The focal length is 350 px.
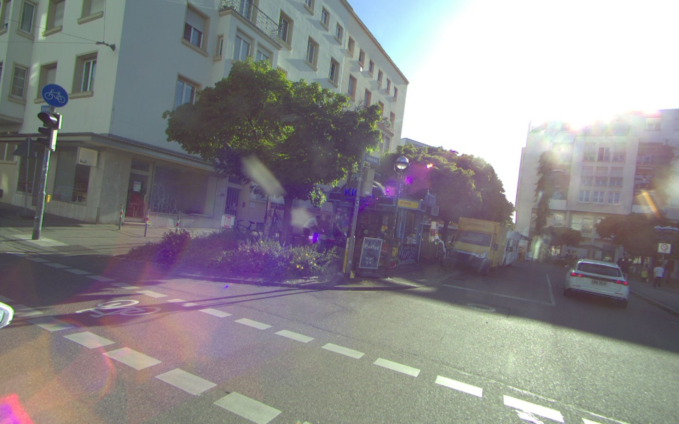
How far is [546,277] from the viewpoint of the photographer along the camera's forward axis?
2092 cm

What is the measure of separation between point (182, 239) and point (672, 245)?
92.3 feet

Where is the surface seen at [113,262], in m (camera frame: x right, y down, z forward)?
(-5.22, 0.90, 7.99)

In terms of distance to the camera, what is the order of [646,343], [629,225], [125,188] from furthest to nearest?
[629,225], [125,188], [646,343]

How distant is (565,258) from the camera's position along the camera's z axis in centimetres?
4075

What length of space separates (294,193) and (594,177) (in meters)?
45.6

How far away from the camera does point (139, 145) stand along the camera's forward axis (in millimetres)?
13760

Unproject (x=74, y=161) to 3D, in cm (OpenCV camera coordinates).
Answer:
(-1240, -271, 1625)

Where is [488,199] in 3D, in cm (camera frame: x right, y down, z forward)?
(1003, -144, 2375)

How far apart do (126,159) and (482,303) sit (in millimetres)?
14339

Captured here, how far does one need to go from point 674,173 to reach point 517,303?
43.4 metres

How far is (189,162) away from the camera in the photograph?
15789mm

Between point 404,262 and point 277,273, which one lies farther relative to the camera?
point 404,262

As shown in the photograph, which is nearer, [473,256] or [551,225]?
[473,256]

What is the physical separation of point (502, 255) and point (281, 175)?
16858 mm

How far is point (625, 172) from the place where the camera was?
40606mm

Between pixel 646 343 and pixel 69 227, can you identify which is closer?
pixel 646 343

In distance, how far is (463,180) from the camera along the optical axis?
63.0 ft

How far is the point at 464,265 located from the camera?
17067mm

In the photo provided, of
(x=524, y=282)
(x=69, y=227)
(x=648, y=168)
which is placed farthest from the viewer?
(x=648, y=168)

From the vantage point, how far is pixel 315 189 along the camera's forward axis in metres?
10.7

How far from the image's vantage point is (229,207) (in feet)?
65.7

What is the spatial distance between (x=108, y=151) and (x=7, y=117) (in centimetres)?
867
